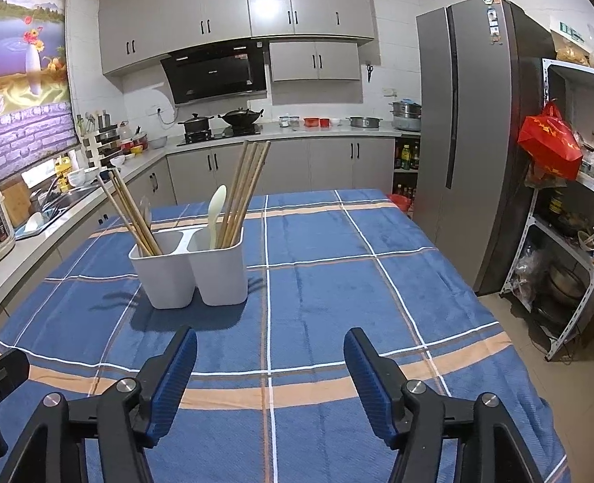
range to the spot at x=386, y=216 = 0.591 metres.
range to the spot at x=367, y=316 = 0.336 metres.
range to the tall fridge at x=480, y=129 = 1.159 metres.
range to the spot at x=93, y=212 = 1.004 metres.
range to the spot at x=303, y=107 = 2.467 metres.
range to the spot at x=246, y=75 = 2.109 metres.
